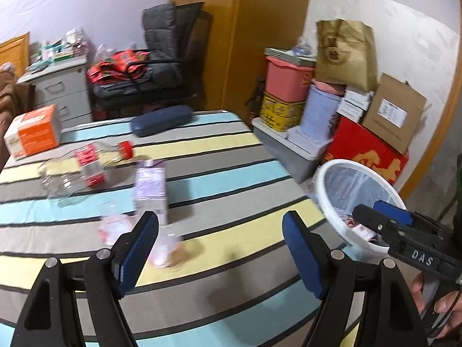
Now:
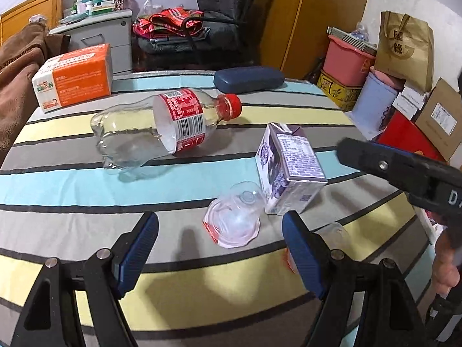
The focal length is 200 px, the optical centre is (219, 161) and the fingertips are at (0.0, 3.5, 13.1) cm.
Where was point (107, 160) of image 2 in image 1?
[49, 194]
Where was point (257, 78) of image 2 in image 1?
[166, 119]
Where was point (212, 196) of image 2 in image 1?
[107, 214]
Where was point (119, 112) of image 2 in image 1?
[54, 162]
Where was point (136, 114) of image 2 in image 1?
[65, 162]
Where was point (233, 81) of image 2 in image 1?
[144, 125]
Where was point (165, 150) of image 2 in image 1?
[84, 185]
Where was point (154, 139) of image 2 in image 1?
[78, 178]
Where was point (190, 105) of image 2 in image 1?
[91, 155]
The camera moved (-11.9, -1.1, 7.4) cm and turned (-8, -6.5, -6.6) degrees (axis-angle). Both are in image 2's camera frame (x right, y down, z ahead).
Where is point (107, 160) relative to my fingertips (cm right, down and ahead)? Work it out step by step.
Same point in image 1: (49, 194)
Lens distortion: too large to triangulate
Depth ≈ 15.4 cm
Right of the camera ≈ -9.7 cm
Down from the camera ≈ 0.0 cm
From the fingertips = (right, down, depth) − fingertips = (-9.7, 0.0, 15.4) − (0.0, 3.5, 13.1) = (-9.7, -3.5, 2.3) cm
If I closed now, would that point be between the fingertips? no
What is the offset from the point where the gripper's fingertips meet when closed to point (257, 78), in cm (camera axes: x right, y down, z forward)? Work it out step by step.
Same point in image 1: (166, 119)
Lens distortion: too large to triangulate
Depth ≈ 31.4 cm
Right of the camera ≈ 6.4 cm
Down from the camera ≈ -14.0 cm
From the fingertips = (right, down, depth) − fingertips = (6.4, -14.0, 31.4) − (0.0, 3.5, 13.1) = (6.4, -17.5, 18.3) cm
If I closed now, would that point be between the fingertips? no
